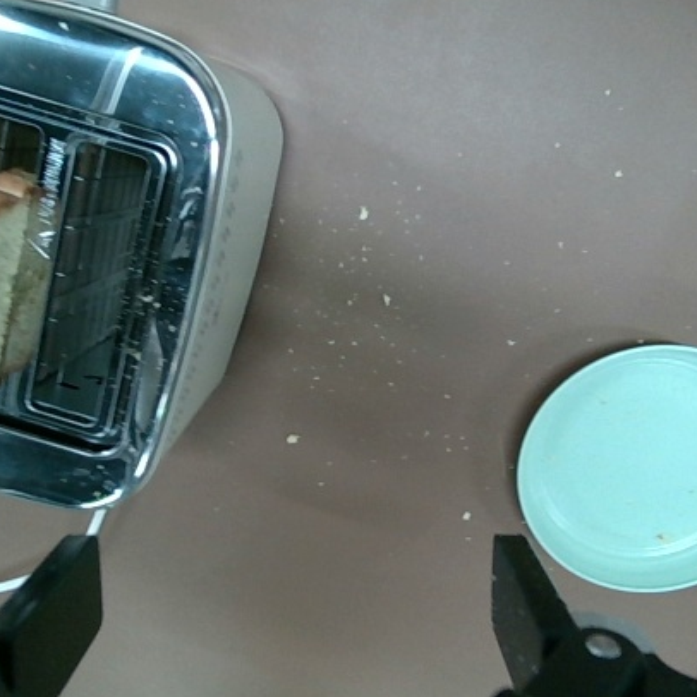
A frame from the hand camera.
Which sideways error, left or right from the camera's view, does the toaster have when the gripper is the reference?
=> left
Would a leftward sideways sweep of the gripper, in the camera's view, be the direction that could clip the toaster?
=> yes
